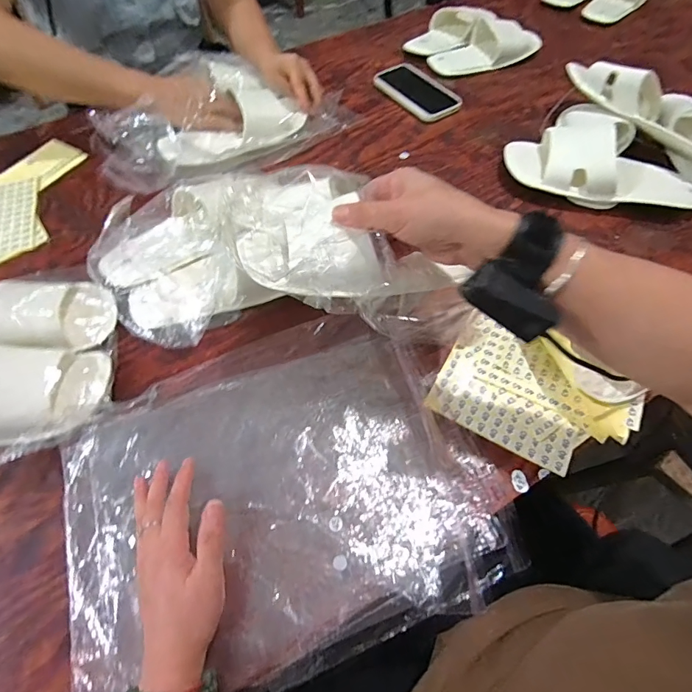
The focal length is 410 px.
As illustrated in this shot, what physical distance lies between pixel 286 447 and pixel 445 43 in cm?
86.2

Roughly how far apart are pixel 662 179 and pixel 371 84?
51.9 centimetres

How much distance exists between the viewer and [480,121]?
719mm

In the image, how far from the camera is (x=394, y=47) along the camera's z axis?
0.845m

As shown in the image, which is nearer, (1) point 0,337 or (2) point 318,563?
(2) point 318,563

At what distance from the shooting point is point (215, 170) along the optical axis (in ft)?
2.032

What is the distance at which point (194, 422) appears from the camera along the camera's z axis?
0.442 m

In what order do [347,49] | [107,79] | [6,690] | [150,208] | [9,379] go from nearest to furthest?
[6,690], [9,379], [150,208], [107,79], [347,49]

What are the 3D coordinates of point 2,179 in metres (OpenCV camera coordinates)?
(-0.551, -0.266, 0.662)

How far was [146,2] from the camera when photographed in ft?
2.503

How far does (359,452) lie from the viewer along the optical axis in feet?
1.405

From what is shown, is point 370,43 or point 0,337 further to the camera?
point 370,43

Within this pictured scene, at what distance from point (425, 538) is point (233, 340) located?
30.0 cm

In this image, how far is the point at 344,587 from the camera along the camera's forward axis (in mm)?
369

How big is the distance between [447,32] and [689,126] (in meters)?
0.496

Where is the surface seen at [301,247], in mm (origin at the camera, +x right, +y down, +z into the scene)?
(-38, -84, 354)

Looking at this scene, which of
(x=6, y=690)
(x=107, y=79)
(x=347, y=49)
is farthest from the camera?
(x=347, y=49)

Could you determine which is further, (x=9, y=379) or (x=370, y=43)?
(x=370, y=43)

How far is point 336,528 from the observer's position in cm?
39.1

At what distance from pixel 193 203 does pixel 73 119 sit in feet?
1.371

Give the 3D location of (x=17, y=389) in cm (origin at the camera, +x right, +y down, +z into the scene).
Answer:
(-33.5, 4.4, 42.0)

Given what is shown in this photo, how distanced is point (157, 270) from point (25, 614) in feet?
1.188

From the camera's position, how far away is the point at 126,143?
2.140 feet
